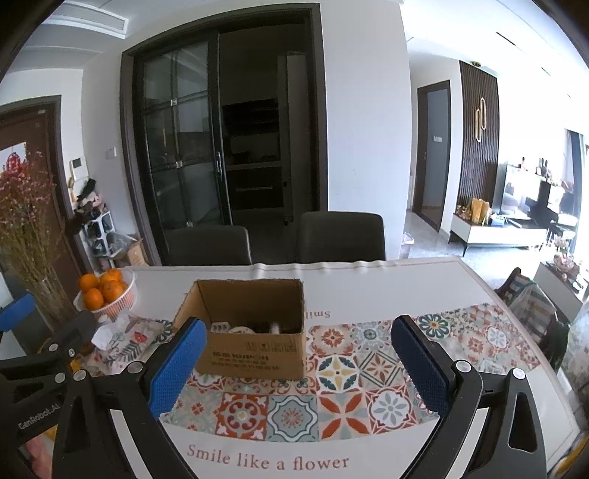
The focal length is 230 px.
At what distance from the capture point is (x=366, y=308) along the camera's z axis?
1.896 ft

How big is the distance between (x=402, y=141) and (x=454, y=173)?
4.983 ft

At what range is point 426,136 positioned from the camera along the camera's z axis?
3.049 meters

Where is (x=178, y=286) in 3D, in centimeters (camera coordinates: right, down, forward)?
(-39.8, 15.7, 70.5)

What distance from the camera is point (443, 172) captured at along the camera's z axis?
2.886 meters

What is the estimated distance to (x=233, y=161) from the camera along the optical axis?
346.1 centimetres

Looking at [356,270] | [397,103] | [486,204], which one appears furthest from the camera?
[486,204]

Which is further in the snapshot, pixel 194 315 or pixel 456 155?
pixel 456 155

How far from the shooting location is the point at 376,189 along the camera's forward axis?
1.523 meters

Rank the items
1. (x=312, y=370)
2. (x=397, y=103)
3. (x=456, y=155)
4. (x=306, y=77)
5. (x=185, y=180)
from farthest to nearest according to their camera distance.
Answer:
1. (x=456, y=155)
2. (x=185, y=180)
3. (x=306, y=77)
4. (x=397, y=103)
5. (x=312, y=370)

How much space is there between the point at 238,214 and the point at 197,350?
3.487 m

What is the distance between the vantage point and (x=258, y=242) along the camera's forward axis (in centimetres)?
256.5

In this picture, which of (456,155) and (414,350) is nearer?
(414,350)

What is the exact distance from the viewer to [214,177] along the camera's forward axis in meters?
1.597

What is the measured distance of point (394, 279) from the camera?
0.687 m

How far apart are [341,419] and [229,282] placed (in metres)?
0.352

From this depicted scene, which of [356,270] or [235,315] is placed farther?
[356,270]

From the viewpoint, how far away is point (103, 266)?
1.540 metres

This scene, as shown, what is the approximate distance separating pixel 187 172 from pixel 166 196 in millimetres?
297

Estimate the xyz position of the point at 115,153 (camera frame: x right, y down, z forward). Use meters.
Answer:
(-1.472, -0.733, 1.371)

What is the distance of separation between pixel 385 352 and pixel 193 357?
1.554ft

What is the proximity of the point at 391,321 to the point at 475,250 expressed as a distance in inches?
99.85

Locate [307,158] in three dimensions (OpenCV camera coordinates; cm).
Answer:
(9.6, -60.6, 165.4)
